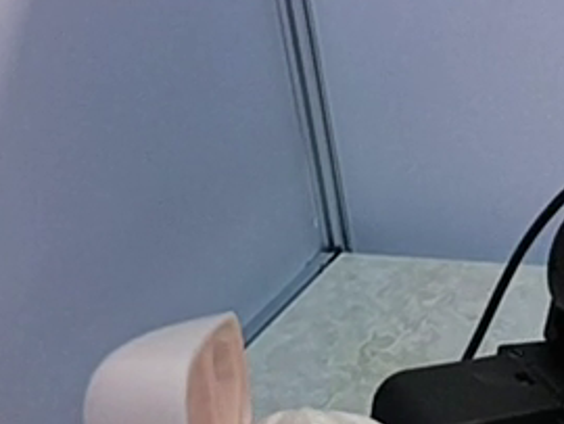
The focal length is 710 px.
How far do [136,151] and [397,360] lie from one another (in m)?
0.313

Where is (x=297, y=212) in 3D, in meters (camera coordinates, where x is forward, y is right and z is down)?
(0.907, 0.020, 0.000)

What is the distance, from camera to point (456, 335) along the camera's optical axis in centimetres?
67.5

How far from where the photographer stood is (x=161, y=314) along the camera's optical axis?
0.683 m

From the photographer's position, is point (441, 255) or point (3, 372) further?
point (441, 255)

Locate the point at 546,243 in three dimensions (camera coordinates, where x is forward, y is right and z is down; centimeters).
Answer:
(81.6, 31.8, 3.7)

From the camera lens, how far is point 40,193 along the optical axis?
1.811 feet

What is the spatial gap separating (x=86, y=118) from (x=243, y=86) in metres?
0.242

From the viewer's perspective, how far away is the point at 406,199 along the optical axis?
907 millimetres

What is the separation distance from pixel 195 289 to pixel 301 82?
1.030ft

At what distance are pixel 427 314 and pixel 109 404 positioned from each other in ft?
2.208

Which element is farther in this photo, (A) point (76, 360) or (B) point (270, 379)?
(B) point (270, 379)

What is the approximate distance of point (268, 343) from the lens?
0.732 metres

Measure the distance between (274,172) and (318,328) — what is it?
213 millimetres

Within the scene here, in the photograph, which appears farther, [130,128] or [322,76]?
[322,76]

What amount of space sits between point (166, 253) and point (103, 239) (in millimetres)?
88

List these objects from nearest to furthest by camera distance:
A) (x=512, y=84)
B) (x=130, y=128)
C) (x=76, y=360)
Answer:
(x=76, y=360)
(x=130, y=128)
(x=512, y=84)

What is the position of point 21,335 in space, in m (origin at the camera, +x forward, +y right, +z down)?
(0.536, -0.208, 0.097)

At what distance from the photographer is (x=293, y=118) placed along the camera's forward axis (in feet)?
2.916

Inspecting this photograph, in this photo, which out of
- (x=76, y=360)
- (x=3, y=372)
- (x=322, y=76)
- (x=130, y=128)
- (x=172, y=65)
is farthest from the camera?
(x=322, y=76)

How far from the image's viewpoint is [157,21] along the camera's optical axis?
0.663 meters

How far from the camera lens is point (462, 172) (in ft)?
2.797

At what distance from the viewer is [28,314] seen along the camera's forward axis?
1.772ft
